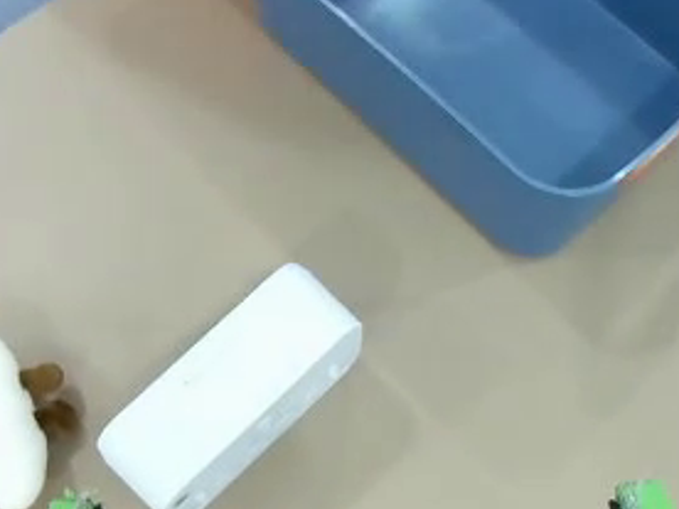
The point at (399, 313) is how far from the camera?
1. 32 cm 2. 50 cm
2
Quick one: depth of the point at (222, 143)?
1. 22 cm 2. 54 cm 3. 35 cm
2
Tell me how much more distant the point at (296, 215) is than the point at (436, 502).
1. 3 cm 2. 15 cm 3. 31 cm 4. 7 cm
4
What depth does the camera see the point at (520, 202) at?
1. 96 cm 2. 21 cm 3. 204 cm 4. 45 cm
4
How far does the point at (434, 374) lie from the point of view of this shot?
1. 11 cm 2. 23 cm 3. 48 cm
3
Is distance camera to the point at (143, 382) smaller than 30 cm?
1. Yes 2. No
2
